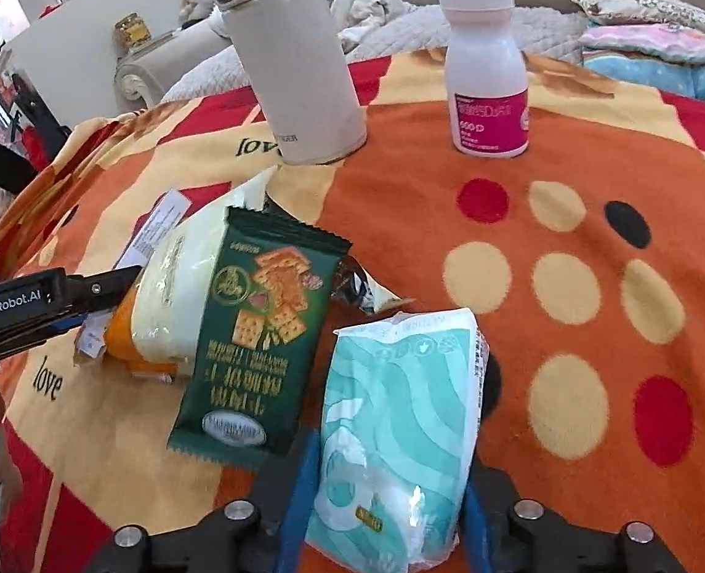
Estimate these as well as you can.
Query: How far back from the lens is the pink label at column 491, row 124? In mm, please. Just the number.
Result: 195
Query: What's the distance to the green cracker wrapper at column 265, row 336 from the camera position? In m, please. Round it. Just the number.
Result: 0.14
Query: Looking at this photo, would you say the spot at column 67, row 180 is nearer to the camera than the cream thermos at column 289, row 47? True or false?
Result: false
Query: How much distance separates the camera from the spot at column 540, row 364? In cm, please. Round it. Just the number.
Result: 13
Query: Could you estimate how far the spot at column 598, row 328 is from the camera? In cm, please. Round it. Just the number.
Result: 13
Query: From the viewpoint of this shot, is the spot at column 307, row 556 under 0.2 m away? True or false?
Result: true
